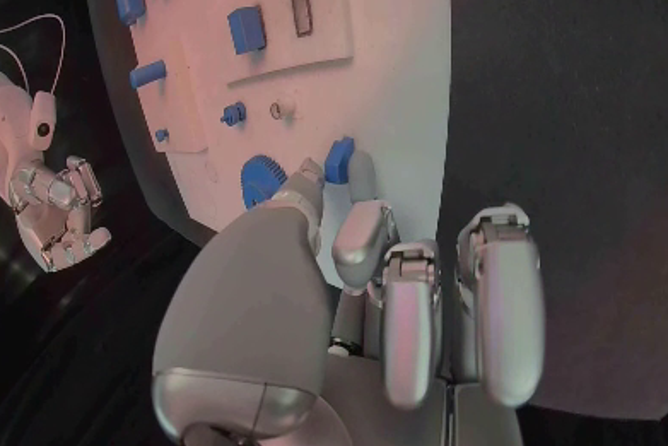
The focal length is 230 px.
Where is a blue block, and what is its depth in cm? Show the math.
Pixel: (246, 23)
Edge pixels: (243, 9), (251, 50)
Size in pixels = √((251 - 243)² + (50 - 9)²) = 42 px
True size ≈ 2.2 cm
Depth = focal length · true size / size in pixels = 230 · 2.2 / 42 = 12.0 cm
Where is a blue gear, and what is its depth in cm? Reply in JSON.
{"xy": [260, 176], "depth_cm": 18.9}
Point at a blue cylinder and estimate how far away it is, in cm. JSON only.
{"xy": [144, 74], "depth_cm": 17.5}
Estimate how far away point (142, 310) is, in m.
0.646
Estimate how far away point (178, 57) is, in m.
0.185
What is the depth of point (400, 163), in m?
0.137
